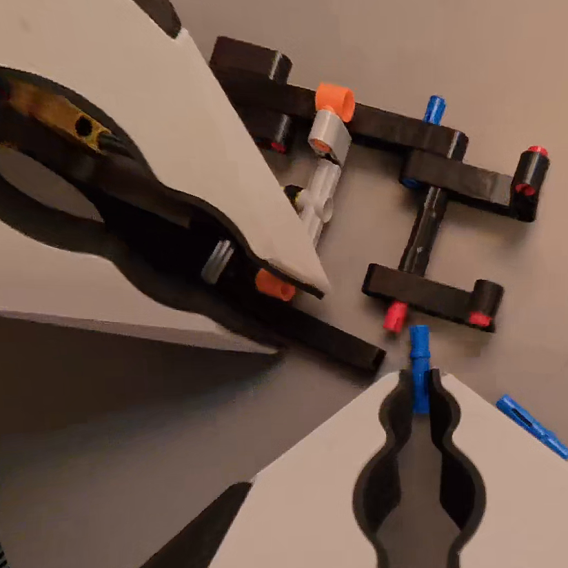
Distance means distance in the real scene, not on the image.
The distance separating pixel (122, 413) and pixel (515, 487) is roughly thirteen centimetres.
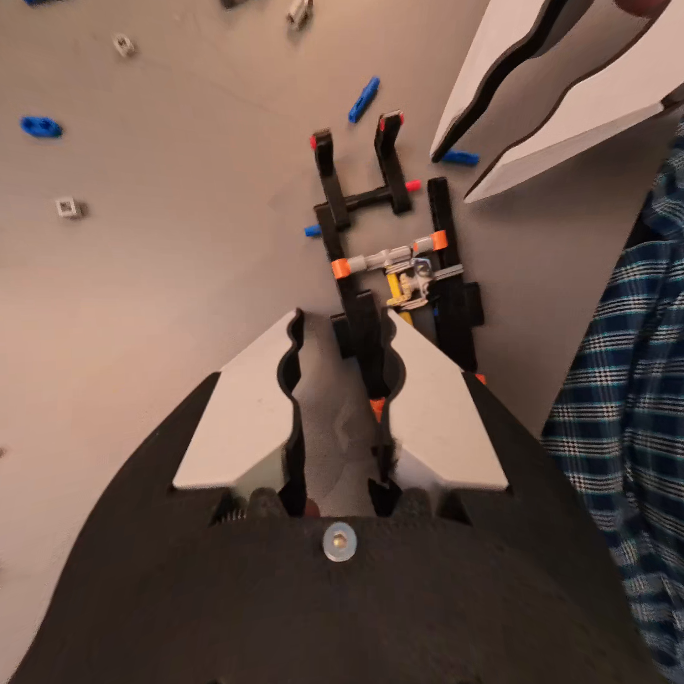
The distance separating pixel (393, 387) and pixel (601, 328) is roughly sixteen centimetres.
